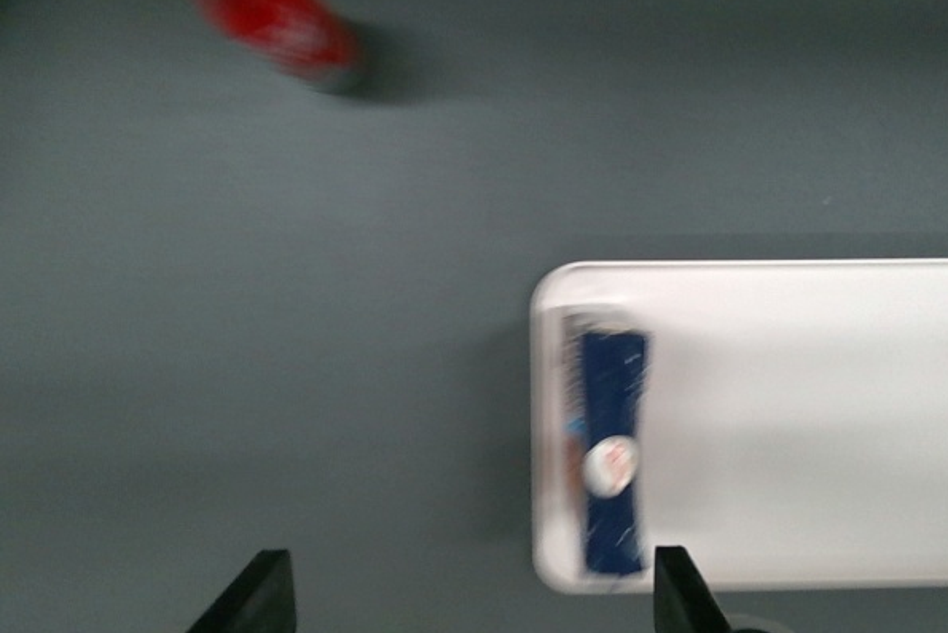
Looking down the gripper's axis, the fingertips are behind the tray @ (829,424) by 29 cm.
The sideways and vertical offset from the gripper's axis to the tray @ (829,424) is 25 cm right and 5 cm down.
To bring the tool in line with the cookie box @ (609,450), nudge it right.
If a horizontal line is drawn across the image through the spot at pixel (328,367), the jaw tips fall below it.
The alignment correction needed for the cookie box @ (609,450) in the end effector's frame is 7 cm right and 5 cm down.
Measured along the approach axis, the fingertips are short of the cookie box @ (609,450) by 23 cm.
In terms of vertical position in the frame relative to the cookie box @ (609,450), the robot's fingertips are further down.
